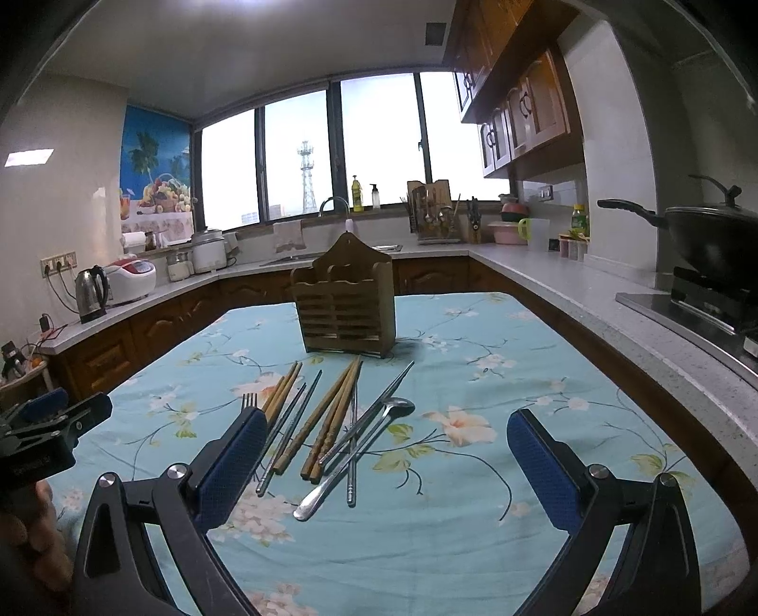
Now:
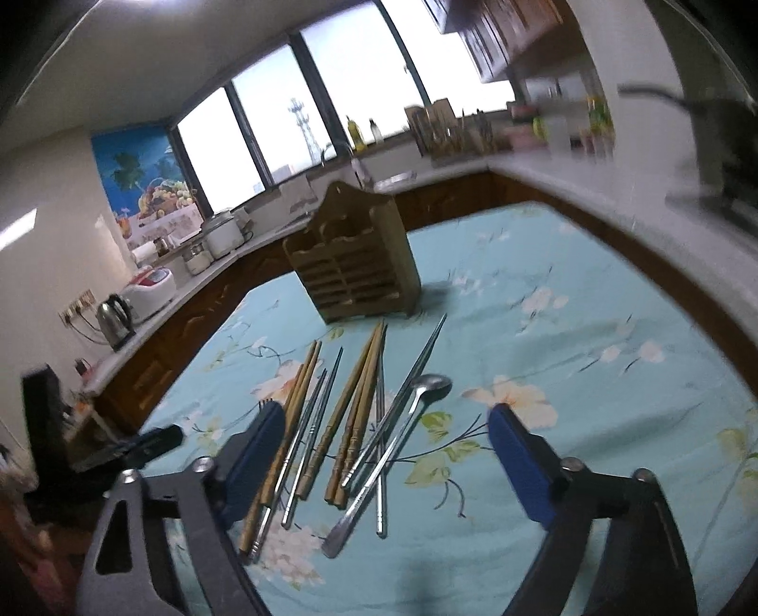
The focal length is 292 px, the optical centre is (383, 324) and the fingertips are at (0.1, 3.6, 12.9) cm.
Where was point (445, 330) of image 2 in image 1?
[412, 371]
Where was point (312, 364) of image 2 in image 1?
[293, 378]
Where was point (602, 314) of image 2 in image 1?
[541, 376]
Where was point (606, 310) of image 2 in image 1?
[545, 373]
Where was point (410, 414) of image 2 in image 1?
[378, 423]
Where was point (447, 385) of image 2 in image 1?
[411, 406]
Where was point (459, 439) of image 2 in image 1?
[418, 443]
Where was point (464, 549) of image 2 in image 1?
[421, 518]
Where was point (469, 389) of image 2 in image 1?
[428, 412]
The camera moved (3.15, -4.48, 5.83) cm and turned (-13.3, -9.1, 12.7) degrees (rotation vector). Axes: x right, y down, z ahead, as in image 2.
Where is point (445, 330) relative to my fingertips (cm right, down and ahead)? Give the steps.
Same point in image 1: (412, 371)
Lens distortion: small
With the camera's turn undone = (412, 371) rotated by (13.3, 9.1, -12.7) degrees = (462, 291)
Shift in y = 291 - 330 = -39 px
Pixels from centre = 291 - 324 = -33 px
Depth = (focal length · move down - pixels from centre · move ahead) / shift = (292 · (-4.48) - (-33) · 5.83) / (-39) = (-1308.16 - (-192.39)) / (-39) = -1115.77 / (-39) = 28.6 cm
Right of the camera = (x - centre x) · depth / focal length = (445 - 383) · 28.6 / 292 = 6.1 cm
Down from the camera = (y - centre y) · depth / focal length = (330 - 324) · 28.6 / 292 = 0.6 cm
From the fingertips = (right, down, depth) - fingertips = (6.1, 0.6, 28.6) - (0.1, 3.6, 12.9) = (6.0, -3.0, 15.7) cm
Would closing now pinch that exact spot? no
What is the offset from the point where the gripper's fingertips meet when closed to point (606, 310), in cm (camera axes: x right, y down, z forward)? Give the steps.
Same point in image 1: (545, 373)
Lens distortion: too large to triangulate
Depth by eye ≈ 21.5 cm
Right of the camera ≈ 20.9 cm
Down from the camera ≈ -1.3 cm
From the fingertips = (right, down, depth) - fingertips = (20.9, -1.3, 21.5) - (0.1, 3.6, 12.9) = (20.8, -4.9, 8.6) cm
Would closing now pinch that exact spot? no
